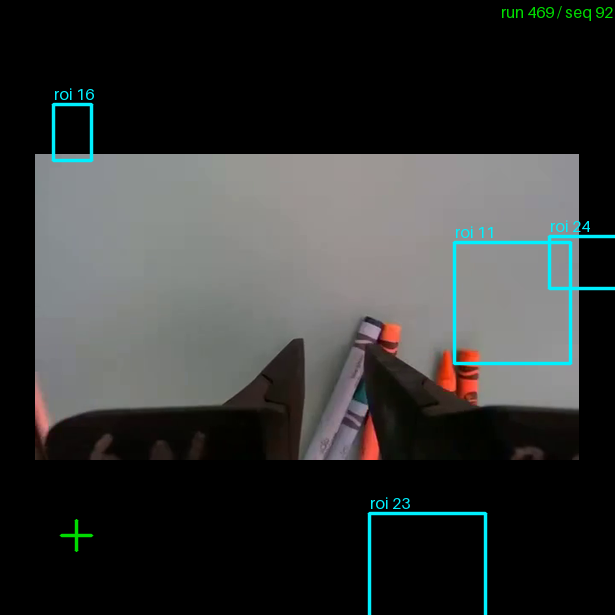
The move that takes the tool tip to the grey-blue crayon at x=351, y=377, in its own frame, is 0.7 cm to the right, 1.3 cm down and 0.4 cm forward.
